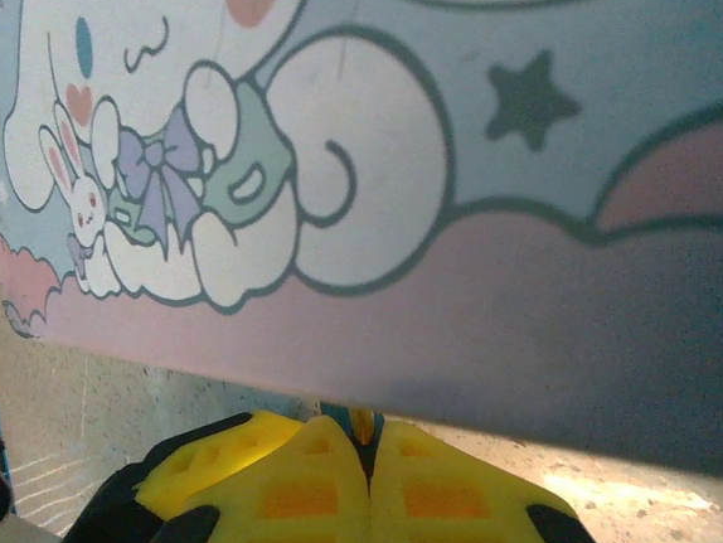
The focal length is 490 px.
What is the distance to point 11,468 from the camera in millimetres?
512

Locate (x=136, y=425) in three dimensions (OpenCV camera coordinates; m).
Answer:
(-0.122, 0.084, 0.268)

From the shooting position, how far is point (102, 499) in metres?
0.14

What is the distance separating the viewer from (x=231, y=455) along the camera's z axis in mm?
143

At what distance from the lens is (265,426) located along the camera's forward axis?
14.8 centimetres

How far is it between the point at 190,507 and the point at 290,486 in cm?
1.4

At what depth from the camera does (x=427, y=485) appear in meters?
0.07

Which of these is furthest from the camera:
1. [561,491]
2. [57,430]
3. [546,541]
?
[57,430]

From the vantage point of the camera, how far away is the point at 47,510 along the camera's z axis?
43.2 centimetres

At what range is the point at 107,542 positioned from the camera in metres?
0.14

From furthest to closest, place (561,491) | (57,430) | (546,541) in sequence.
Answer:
(57,430)
(561,491)
(546,541)

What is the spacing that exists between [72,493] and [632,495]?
40.4cm

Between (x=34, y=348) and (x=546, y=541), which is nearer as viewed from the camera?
(x=546, y=541)

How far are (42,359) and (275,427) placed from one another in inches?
12.53

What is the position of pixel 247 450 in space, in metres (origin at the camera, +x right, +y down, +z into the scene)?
(-0.033, 0.052, 0.143)

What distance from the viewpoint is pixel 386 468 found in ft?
0.24

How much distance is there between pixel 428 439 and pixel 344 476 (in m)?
0.02

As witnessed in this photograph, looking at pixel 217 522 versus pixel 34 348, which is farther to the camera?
pixel 34 348

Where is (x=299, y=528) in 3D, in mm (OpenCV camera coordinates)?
(-7, 31, 59)

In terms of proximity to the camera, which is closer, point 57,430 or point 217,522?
point 217,522

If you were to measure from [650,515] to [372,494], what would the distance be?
6.8 cm

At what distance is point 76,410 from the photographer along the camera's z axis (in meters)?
0.34
